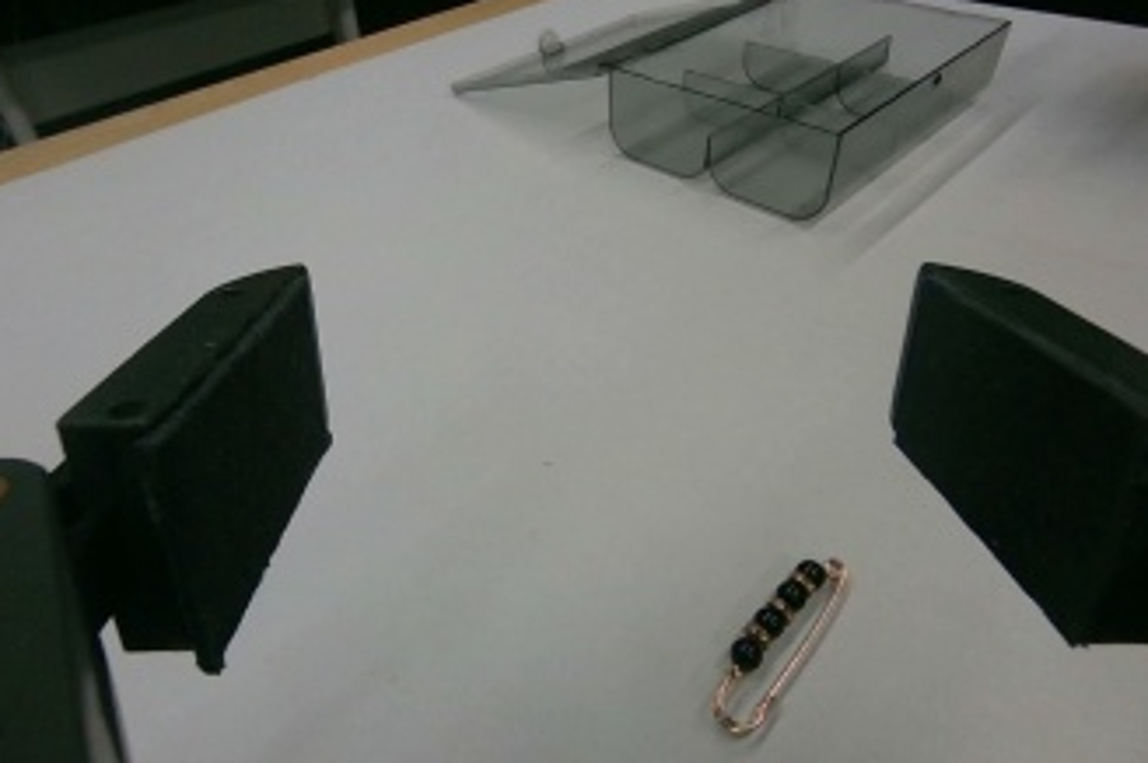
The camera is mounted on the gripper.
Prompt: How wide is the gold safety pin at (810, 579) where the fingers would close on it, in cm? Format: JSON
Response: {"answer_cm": 1.6}

